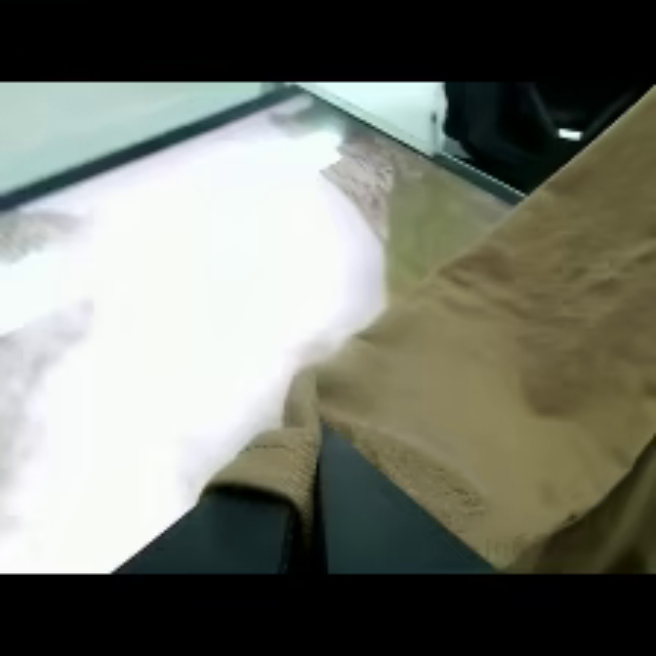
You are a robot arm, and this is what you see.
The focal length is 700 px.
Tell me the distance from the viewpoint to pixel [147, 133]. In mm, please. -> Approx. 1202 mm
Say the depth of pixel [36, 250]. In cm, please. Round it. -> Approx. 95 cm
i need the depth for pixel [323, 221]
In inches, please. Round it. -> Approx. 43 in
